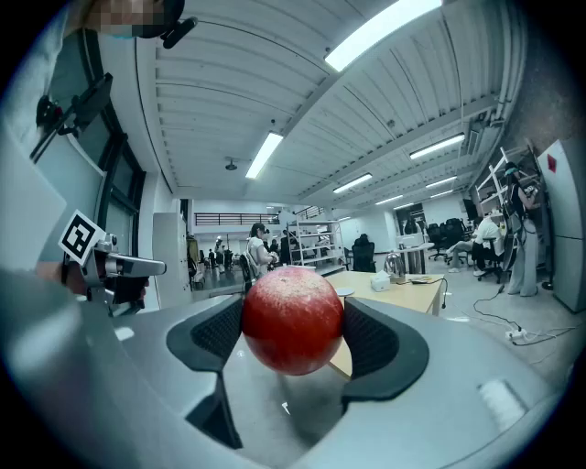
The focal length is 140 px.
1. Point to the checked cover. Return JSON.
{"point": null}
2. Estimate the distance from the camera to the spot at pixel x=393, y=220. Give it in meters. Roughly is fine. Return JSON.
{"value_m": 5.2}
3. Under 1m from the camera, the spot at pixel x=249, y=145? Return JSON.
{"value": false}
